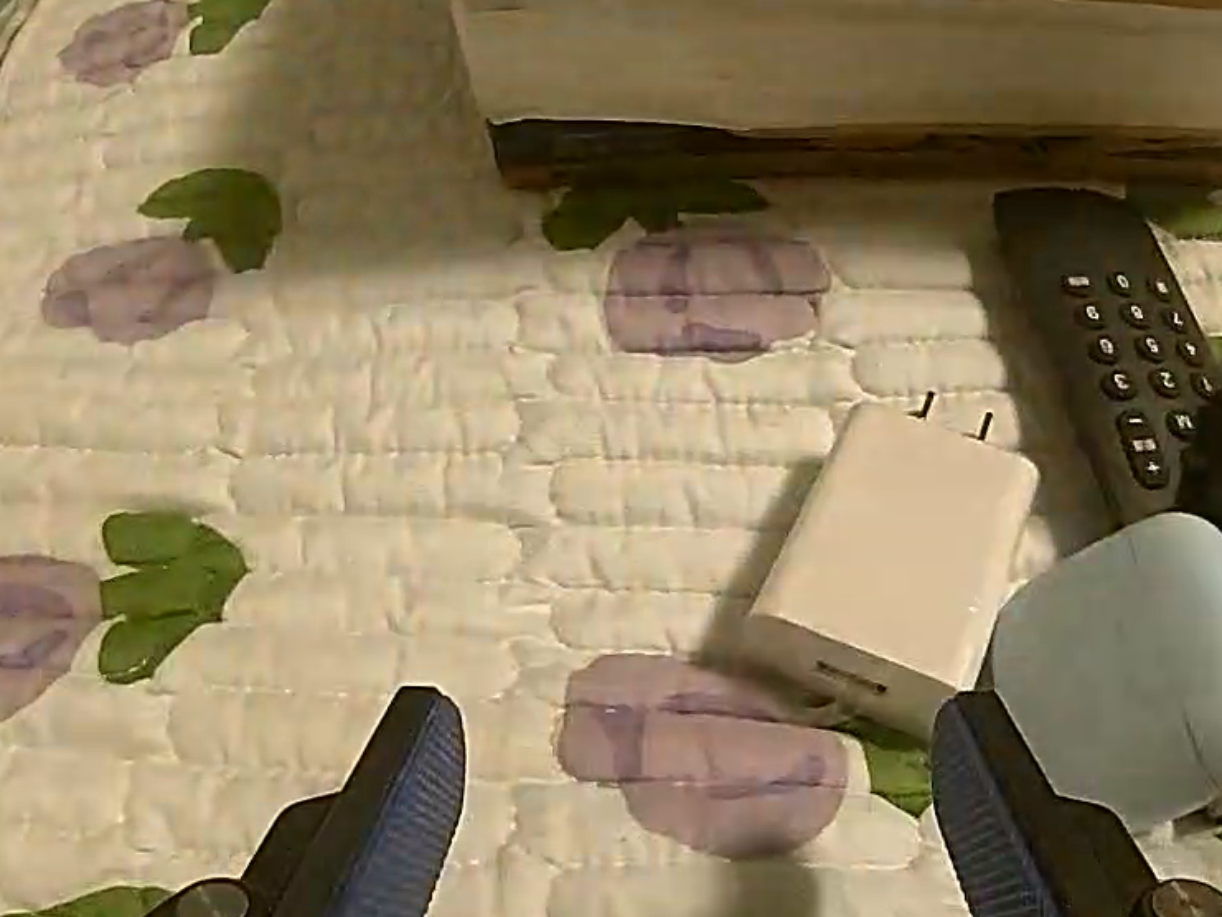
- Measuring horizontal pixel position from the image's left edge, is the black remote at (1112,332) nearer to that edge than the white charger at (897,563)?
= no
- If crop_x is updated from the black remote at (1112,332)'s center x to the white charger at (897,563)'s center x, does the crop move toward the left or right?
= left
